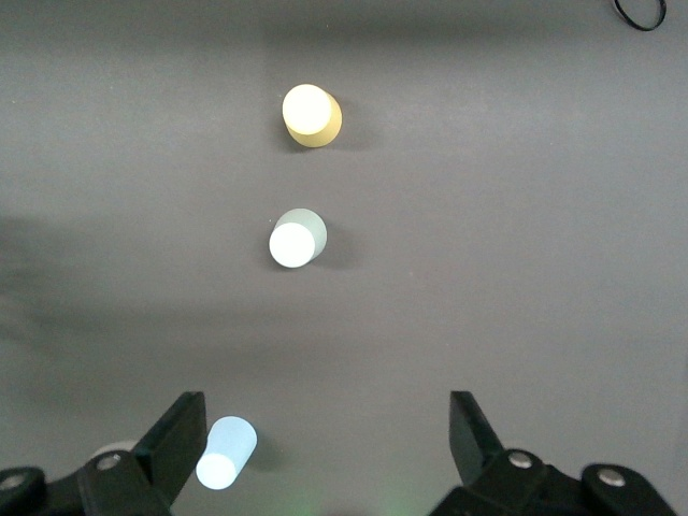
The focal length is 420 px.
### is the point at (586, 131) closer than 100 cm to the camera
Yes

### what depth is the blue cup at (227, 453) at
It's 58.6 cm away.

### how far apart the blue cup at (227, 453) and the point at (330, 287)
My estimate is 27.6 cm.

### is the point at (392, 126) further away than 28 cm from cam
Yes

